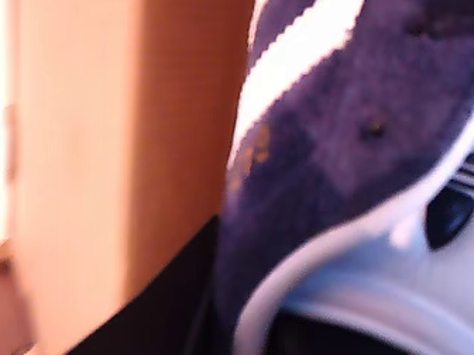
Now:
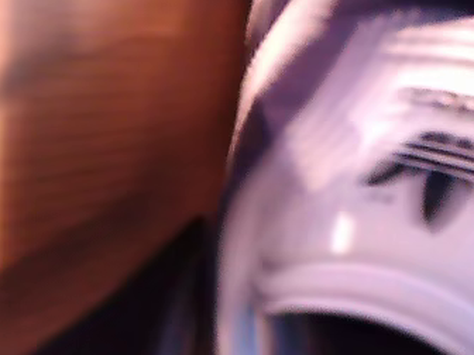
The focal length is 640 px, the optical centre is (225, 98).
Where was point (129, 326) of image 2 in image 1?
on the gripper
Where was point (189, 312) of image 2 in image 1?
on the gripper
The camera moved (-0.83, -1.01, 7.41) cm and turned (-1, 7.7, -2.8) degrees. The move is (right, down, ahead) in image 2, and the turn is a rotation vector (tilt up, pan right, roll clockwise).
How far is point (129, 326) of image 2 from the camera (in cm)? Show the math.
Match in image 1: it moves with the camera, so can't triangulate
Depth ≈ 8.7 cm
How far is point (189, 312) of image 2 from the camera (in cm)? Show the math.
Match in image 1: it moves with the camera, so can't triangulate
Depth ≈ 10.5 cm
